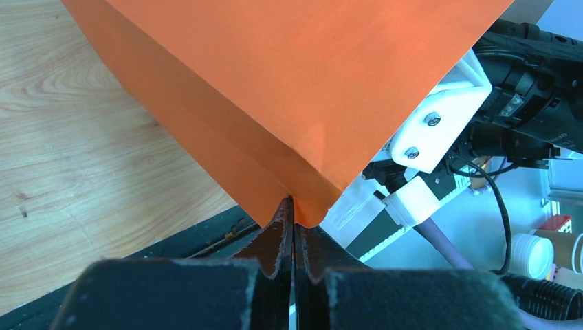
Operator: Can you measure the spot at (x=371, y=23) to the spot at (x=243, y=77)? Give it in mm. Number only.
Robot: 54
Operator: What is the direct line distance between the spot at (x=288, y=78) and the spot at (x=526, y=185)? Give it in mm. Number only.
Robot: 801
Operator: Please tell me the depth of the spot at (x=370, y=87) as seen from the camera. Give it in mm. Number only.
Robot: 108
Operator: The spot at (x=371, y=23) vs the spot at (x=445, y=209), which is nearer the lens?
Robot: spot at (x=371, y=23)
Operator: Give the depth of the spot at (x=243, y=77) relative to the camera. Give it in mm. Number only.
Robot: 113
